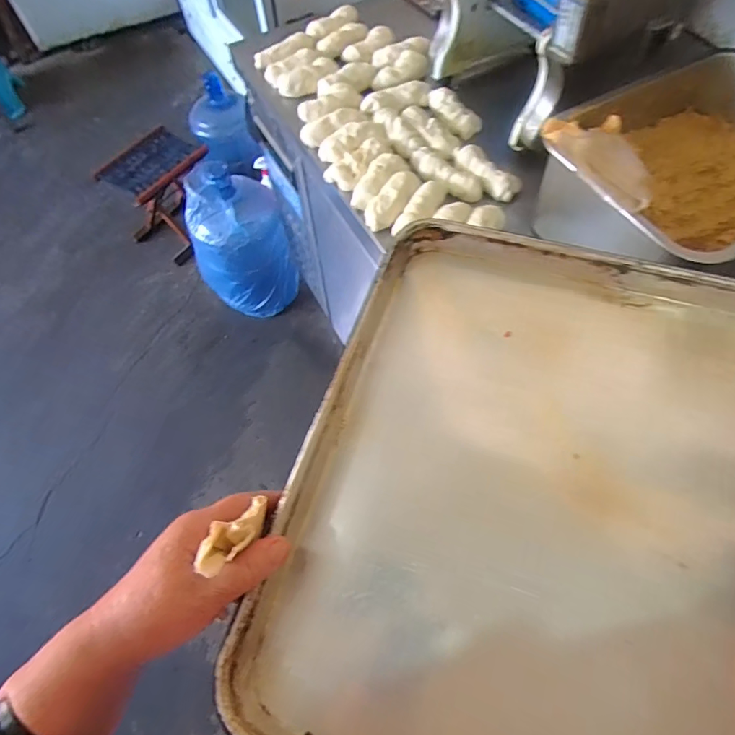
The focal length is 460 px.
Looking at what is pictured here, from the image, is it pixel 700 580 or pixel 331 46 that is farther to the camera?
pixel 331 46

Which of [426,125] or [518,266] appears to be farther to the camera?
[426,125]

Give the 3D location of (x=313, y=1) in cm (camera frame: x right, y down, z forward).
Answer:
(-16.8, -114.8, 142.9)

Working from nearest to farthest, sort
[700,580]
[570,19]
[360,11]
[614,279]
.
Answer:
[700,580], [614,279], [570,19], [360,11]

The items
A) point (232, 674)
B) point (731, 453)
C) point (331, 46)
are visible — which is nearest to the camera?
point (232, 674)

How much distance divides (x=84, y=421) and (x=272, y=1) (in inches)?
56.17

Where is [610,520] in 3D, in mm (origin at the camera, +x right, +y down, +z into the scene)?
(169, 106, 317)

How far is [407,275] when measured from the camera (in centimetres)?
42.4

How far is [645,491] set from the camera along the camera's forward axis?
32.4 centimetres

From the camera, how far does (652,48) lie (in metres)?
0.66

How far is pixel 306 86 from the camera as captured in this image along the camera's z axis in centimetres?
84.4

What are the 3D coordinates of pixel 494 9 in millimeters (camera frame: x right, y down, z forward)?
(210, -593, 755)

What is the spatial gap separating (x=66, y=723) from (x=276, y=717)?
113mm

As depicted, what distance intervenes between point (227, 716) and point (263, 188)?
4.403 feet

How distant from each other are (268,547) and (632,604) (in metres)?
0.23

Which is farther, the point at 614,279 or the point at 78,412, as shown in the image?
the point at 78,412

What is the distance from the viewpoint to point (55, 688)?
0.803ft

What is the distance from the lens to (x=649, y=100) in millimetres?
613

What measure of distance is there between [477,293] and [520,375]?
0.08m

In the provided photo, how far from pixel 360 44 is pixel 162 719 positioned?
1571mm

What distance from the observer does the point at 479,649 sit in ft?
0.96

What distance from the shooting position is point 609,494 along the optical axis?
12.79 inches

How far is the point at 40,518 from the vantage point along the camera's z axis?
1284 millimetres
